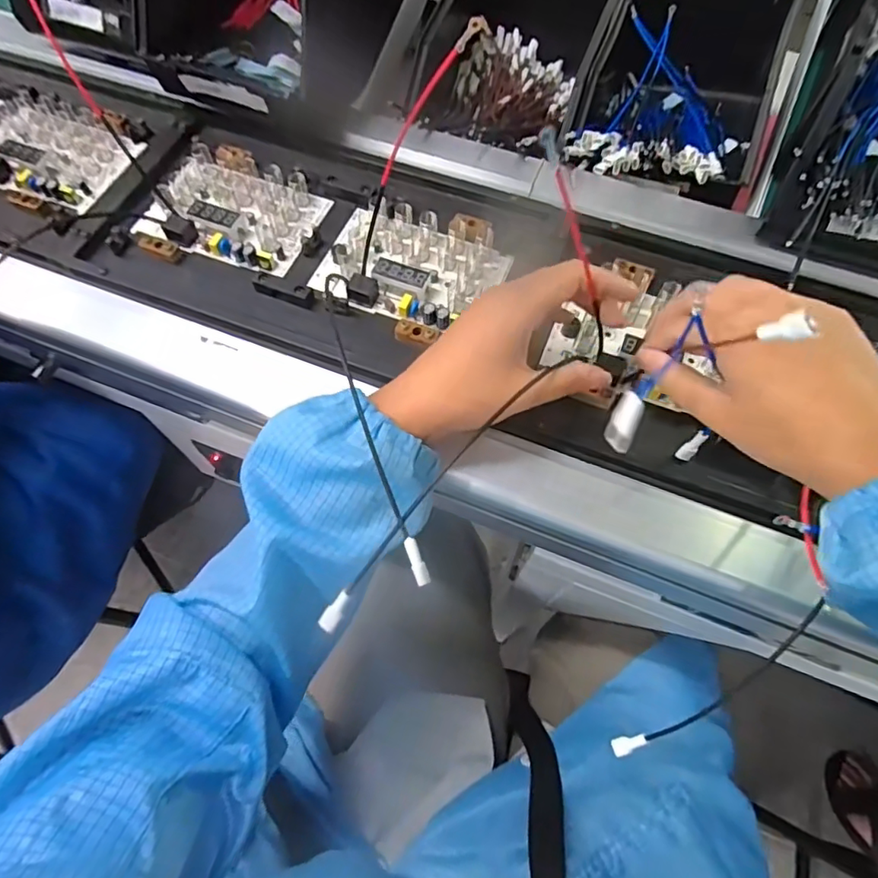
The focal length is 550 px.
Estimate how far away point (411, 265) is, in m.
0.402
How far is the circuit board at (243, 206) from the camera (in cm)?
43.6
